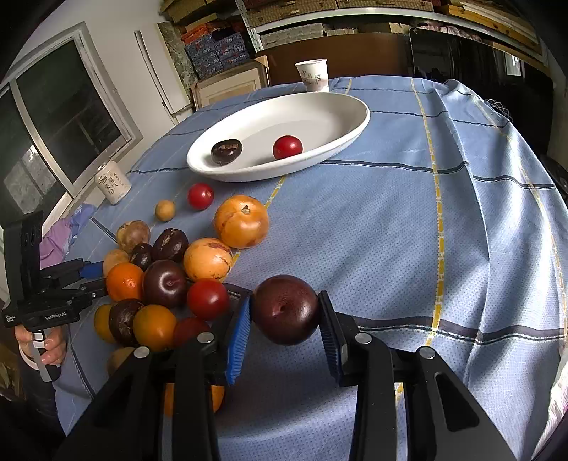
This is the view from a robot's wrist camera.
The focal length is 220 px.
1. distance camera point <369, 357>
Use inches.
around 2.5 in
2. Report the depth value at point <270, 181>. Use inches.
around 9.1 in
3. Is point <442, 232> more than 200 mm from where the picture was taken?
no
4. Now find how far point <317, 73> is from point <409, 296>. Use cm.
around 47.8 cm
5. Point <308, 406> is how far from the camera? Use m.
around 0.093 m
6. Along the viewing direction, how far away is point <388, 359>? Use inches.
around 2.4 in
